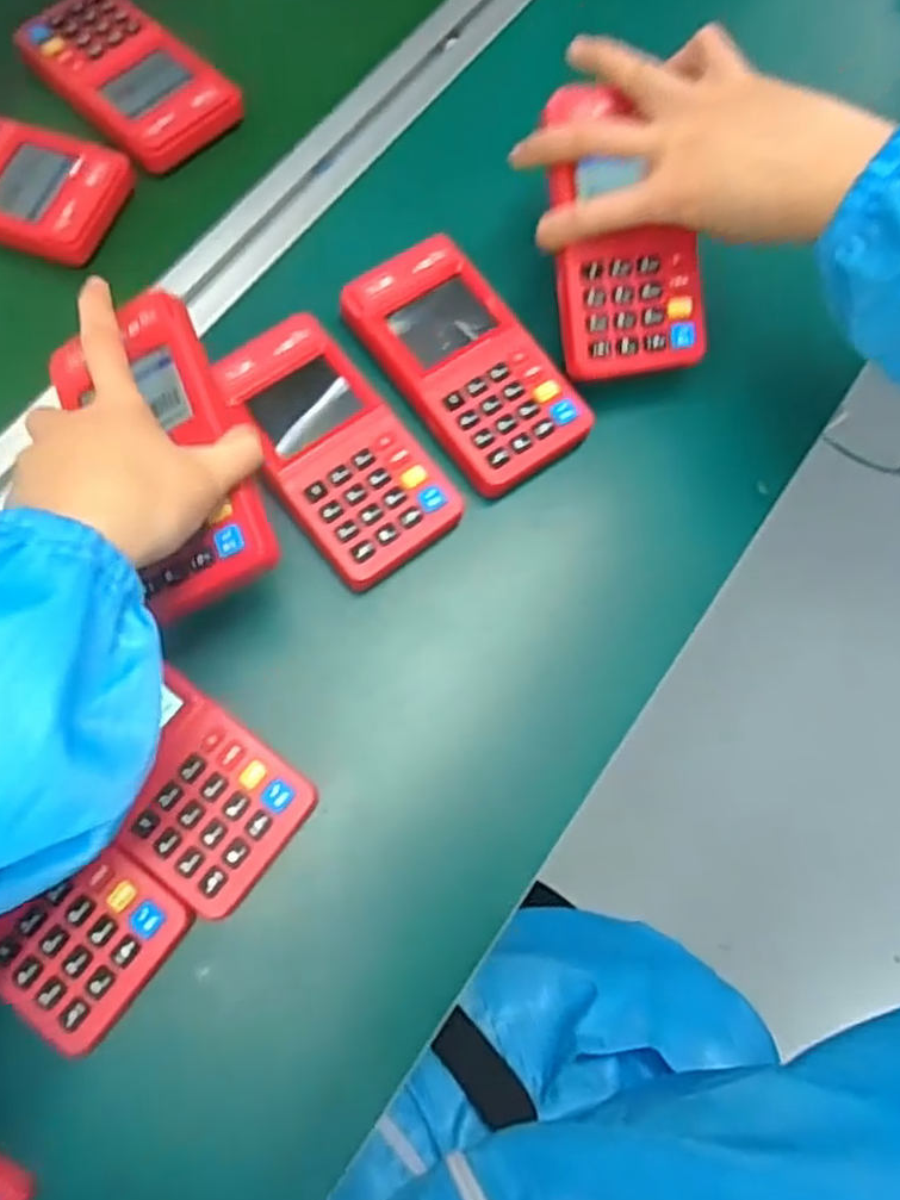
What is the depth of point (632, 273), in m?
0.411
